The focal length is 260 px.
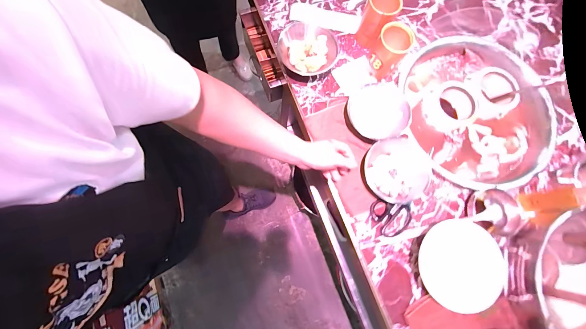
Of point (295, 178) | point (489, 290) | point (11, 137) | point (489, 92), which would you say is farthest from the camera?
point (295, 178)

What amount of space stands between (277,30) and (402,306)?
749 millimetres

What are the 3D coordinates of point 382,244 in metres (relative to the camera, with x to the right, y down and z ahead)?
(0.207, 0.185, 0.591)

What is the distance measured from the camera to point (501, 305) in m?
0.571

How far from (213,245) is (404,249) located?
0.941 metres

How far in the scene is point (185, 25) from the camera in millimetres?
945

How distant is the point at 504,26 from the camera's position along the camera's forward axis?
2.513ft

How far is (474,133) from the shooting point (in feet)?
2.328

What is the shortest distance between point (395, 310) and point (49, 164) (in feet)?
2.085

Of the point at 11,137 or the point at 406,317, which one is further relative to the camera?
the point at 406,317

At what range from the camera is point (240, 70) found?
1.466 metres

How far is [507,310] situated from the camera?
1.891ft

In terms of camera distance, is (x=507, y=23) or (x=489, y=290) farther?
(x=507, y=23)

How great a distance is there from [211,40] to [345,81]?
115.2 centimetres

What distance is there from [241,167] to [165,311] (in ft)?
2.483

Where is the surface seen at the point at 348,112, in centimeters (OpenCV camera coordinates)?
(14.3, -13.4, 66.0)

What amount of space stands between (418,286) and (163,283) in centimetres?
117.0

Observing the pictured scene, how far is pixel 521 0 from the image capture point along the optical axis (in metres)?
0.790

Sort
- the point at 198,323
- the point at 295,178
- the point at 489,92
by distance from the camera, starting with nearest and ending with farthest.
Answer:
the point at 489,92 < the point at 295,178 < the point at 198,323

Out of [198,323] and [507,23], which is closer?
[507,23]

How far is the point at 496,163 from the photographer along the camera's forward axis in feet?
2.280

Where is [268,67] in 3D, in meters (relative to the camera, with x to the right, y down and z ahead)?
(-0.077, -0.303, 0.799)

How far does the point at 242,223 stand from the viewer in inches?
52.80
